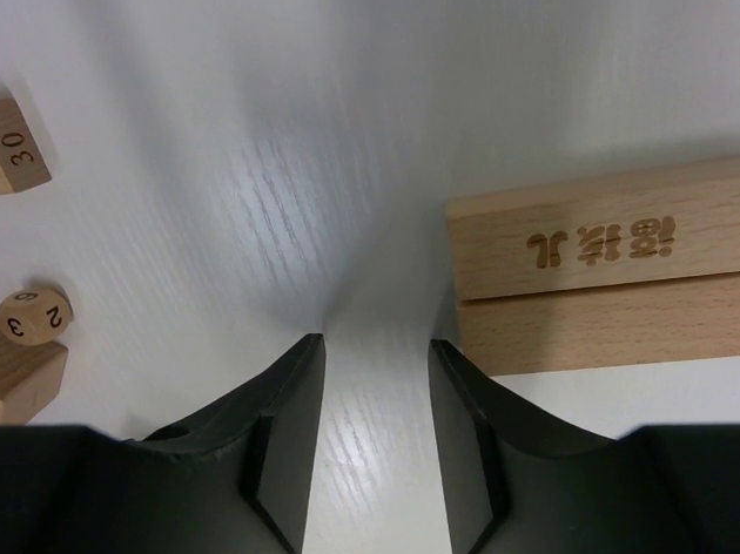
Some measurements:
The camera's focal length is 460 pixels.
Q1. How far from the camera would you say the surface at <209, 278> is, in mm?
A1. 152 millimetres

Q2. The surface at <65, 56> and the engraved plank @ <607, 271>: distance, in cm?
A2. 15.5 centimetres

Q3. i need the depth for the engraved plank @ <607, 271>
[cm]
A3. 11.5 centimetres

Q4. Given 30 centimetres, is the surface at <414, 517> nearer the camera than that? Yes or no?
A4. Yes

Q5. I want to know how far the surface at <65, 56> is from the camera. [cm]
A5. 12.7 centimetres

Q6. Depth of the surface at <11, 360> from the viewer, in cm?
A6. 16.4 centimetres

